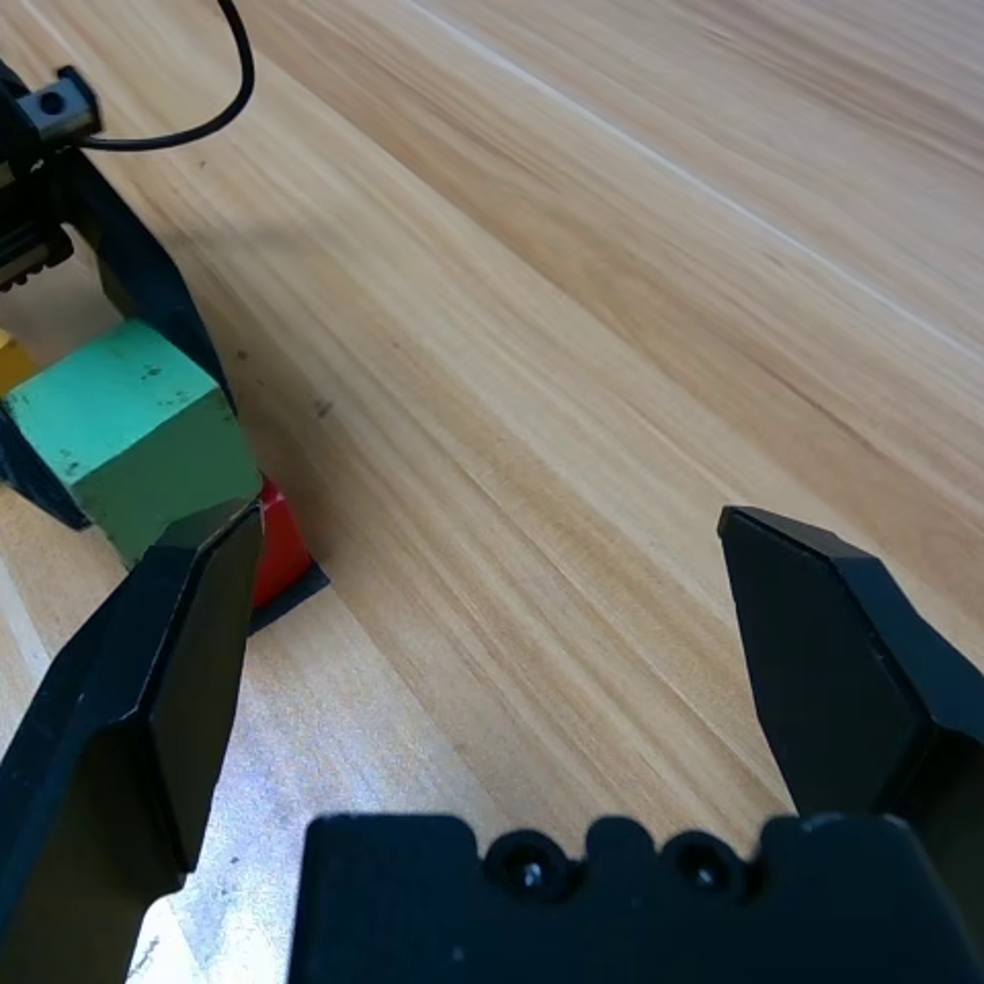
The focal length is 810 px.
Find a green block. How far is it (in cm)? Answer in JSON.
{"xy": [132, 425], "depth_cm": 18.0}
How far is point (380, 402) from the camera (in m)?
0.28
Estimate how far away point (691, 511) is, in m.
0.25
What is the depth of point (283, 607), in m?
0.24
